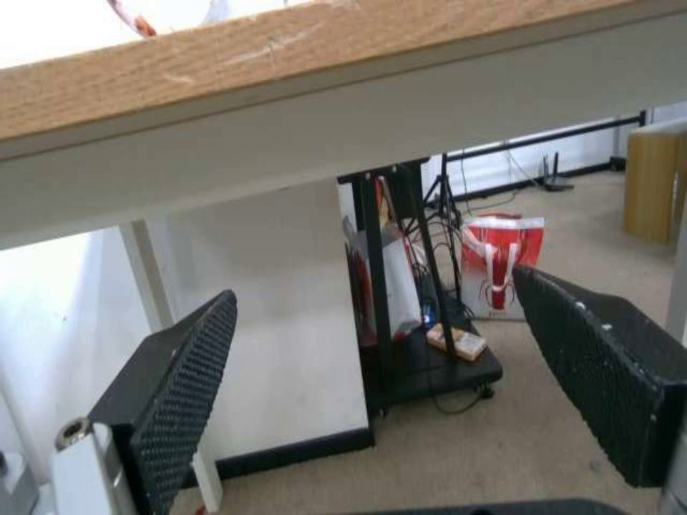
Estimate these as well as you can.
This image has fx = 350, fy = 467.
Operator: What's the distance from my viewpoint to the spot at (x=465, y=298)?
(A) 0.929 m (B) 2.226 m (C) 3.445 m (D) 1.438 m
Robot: (D) 1.438 m
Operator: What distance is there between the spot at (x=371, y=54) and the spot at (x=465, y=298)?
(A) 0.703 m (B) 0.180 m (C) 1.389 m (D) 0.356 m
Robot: (C) 1.389 m
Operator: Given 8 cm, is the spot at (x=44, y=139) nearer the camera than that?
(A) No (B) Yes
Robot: (A) No
